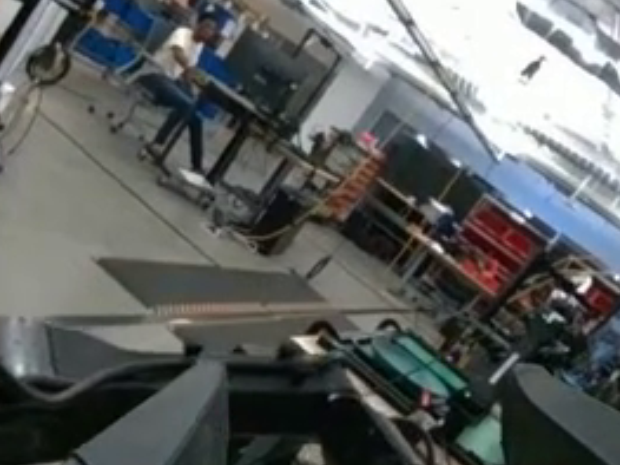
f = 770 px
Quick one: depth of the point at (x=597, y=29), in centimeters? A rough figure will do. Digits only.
505
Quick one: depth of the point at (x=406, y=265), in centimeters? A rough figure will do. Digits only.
574
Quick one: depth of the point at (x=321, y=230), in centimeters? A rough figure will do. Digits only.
602
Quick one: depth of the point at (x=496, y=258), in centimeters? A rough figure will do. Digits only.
548
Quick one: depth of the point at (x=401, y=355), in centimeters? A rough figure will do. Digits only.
214
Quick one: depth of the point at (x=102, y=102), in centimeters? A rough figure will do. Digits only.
638
